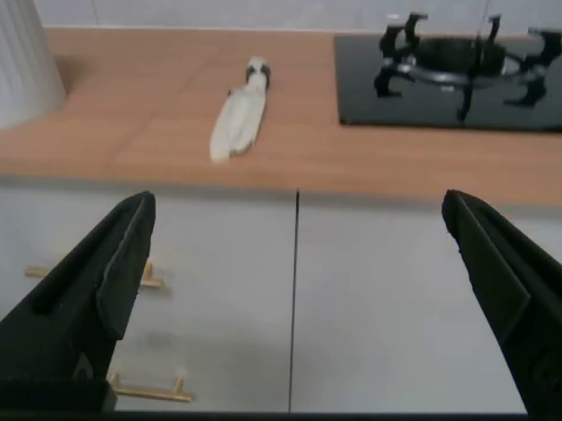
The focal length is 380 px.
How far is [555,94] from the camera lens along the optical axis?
17.73 inches

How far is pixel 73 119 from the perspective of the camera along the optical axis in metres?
0.378

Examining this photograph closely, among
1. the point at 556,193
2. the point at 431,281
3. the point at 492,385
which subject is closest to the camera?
the point at 556,193

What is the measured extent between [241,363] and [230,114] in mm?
353

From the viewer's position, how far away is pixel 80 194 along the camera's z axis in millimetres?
352

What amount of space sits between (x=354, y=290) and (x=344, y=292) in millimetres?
11

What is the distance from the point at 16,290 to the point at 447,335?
528mm

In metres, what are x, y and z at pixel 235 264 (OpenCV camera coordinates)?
(-0.047, 0.057, 0.401)

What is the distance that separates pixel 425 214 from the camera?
336 millimetres

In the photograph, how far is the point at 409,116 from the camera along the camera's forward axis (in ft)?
1.261

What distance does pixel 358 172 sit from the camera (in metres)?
0.309

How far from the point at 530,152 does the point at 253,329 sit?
0.353 meters

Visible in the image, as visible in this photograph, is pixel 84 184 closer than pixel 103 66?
Yes

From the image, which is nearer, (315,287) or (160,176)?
(160,176)

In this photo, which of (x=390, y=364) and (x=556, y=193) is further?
(x=390, y=364)

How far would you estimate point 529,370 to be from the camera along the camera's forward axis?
85mm

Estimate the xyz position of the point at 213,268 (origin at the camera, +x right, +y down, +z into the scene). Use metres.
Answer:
(-0.072, 0.062, 0.408)

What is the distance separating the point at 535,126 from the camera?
1.223 ft

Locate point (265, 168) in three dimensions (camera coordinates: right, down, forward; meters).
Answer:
(-0.013, -0.033, 0.309)

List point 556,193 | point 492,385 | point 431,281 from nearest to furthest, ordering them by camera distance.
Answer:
point 556,193 < point 431,281 < point 492,385

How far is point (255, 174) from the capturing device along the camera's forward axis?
0.311 m

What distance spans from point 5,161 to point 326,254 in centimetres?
29.9

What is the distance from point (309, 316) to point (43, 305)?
400mm
